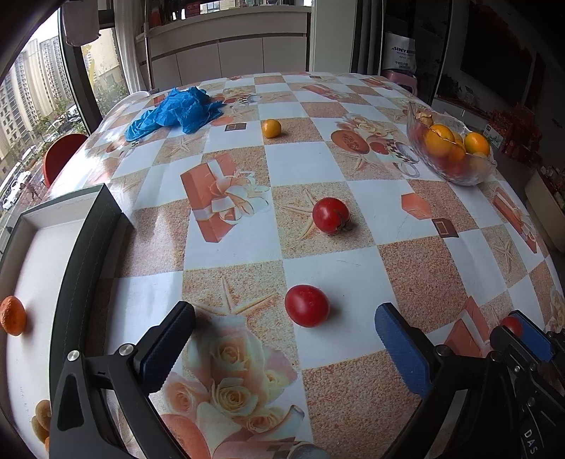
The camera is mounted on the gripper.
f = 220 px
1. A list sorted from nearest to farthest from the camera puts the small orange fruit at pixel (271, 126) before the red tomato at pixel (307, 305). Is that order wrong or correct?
Wrong.
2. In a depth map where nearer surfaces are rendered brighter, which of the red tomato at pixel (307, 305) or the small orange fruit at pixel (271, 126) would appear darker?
The small orange fruit.
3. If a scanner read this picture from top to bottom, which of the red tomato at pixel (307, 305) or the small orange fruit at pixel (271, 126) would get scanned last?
The red tomato.
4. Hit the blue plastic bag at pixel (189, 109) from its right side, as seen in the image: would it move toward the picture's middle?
No.
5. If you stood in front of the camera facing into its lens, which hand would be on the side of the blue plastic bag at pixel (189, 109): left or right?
Right.
